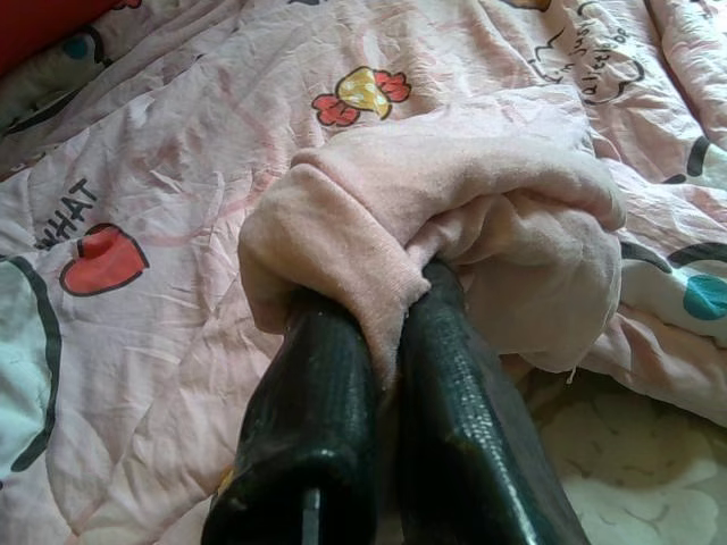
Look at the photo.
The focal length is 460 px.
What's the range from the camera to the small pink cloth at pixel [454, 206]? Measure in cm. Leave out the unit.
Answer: 9.2
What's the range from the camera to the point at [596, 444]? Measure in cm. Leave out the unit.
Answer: 29.8
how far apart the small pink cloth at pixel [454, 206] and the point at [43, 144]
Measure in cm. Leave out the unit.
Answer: 51.8
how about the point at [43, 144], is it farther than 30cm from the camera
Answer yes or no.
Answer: Yes.
